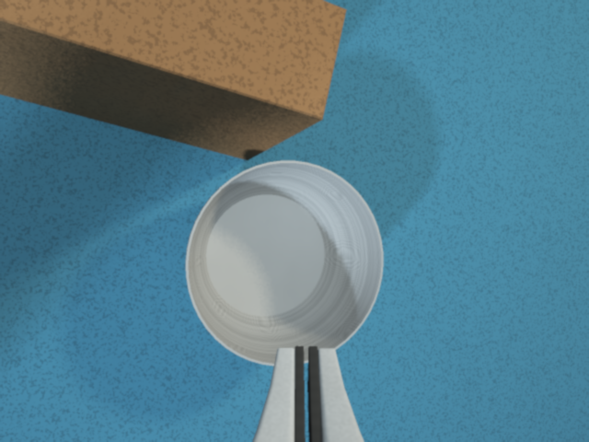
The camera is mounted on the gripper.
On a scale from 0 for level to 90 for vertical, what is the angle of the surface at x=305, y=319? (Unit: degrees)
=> 66 degrees
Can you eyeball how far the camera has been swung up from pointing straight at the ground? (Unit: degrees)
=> 17 degrees
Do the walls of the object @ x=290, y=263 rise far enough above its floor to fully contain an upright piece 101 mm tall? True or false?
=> false
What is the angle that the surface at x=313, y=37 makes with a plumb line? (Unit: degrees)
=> 90 degrees
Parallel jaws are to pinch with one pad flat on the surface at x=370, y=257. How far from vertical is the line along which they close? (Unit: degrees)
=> 83 degrees
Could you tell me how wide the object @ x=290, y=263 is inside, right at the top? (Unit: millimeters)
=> 133 mm
